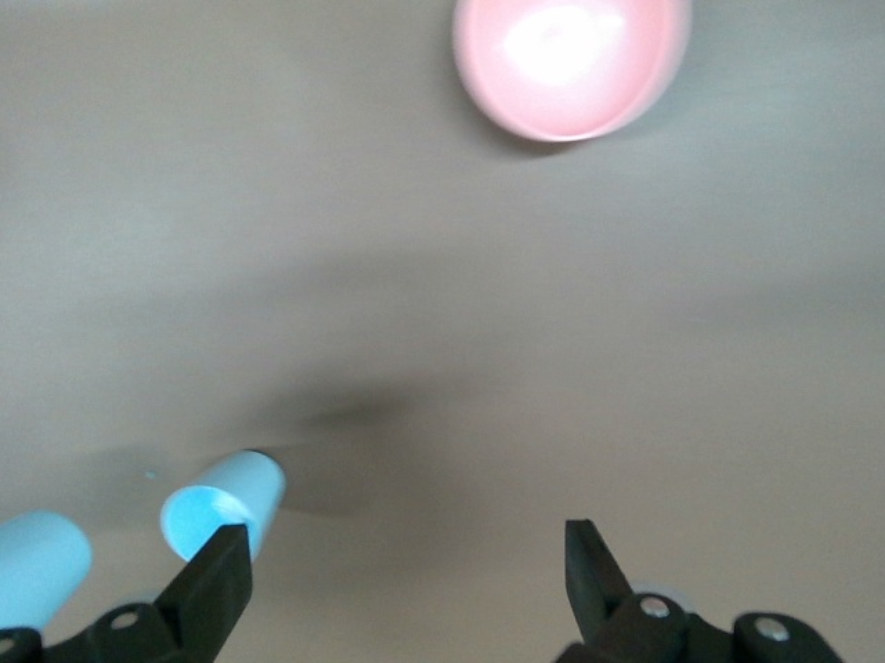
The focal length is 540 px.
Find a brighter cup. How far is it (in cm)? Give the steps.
Pixel: (241, 489)
Opposite edges: (181, 489), (269, 525)
Span in the image = sqrt((269 - 181)^2 + (525 - 489)^2) = 95 px
True span ≈ 7.4 cm
Depth = focal length * true span / span in the image = 540 * 7.4 / 95 = 42.1 cm
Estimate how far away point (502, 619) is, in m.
0.517
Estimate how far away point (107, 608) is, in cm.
55.6
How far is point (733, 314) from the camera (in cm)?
41.9
